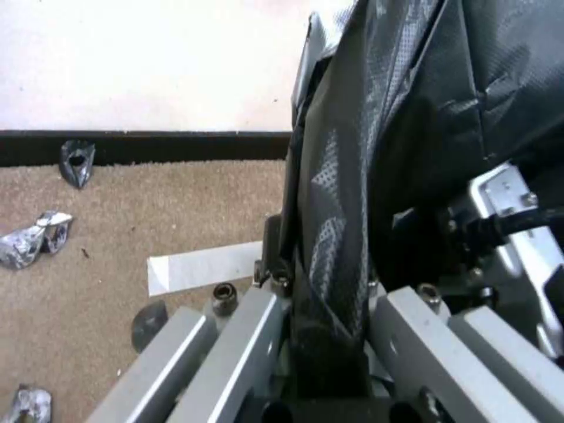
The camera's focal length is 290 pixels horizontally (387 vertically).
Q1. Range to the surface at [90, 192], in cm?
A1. 49.3 centimeters.

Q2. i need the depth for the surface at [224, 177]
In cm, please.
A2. 58.5 centimeters.

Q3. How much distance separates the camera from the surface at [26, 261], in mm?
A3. 411 millimeters.

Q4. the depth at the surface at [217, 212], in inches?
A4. 21.4 inches.

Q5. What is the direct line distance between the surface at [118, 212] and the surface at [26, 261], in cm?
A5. 13.1 centimeters.

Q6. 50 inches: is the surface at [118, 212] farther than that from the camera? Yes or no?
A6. No.

